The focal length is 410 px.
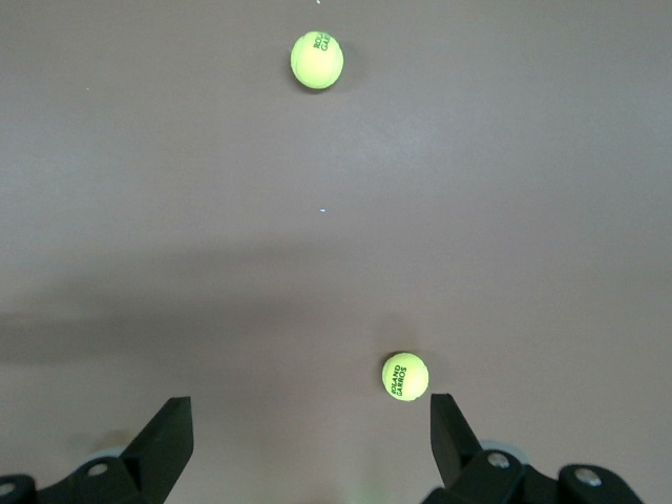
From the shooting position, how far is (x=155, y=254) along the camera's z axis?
60.1 centimetres

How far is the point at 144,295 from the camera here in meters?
0.611

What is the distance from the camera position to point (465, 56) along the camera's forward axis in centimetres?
56.7

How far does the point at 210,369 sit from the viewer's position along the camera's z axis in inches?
24.95

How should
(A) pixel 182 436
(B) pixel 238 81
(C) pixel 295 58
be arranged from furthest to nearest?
1. (B) pixel 238 81
2. (C) pixel 295 58
3. (A) pixel 182 436

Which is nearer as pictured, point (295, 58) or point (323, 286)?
point (295, 58)

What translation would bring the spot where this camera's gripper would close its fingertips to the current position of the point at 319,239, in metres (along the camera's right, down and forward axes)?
(-0.017, -0.080, 0.441)

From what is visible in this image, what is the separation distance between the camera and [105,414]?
642 millimetres

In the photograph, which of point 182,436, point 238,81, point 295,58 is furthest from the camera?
point 238,81

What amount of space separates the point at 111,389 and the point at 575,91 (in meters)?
0.831

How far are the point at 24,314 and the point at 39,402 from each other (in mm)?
145

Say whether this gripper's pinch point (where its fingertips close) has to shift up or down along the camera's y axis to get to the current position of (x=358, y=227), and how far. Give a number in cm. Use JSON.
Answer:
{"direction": "up", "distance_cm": 9.9}

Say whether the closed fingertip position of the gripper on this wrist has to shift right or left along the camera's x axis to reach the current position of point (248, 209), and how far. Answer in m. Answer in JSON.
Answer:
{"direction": "left", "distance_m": 0.121}

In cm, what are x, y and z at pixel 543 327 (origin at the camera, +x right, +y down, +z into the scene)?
(32.4, 11.6, 63.9)

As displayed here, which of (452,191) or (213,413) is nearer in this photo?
(452,191)

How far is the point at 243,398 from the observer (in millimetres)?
644

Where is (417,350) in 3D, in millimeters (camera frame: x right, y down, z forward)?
(124, 152, 639)

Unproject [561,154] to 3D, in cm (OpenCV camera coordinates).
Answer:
(32.8, -14.6, 59.4)

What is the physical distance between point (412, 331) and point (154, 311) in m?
0.396

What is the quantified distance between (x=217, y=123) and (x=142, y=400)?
44.6 cm

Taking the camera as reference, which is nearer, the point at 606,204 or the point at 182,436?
the point at 182,436

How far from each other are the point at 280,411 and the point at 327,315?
176 millimetres

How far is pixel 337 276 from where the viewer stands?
0.615 m

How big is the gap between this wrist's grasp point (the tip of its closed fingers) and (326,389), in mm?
507

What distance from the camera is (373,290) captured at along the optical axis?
2.035ft

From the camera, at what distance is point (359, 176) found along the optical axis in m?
0.591

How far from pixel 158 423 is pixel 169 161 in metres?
0.513
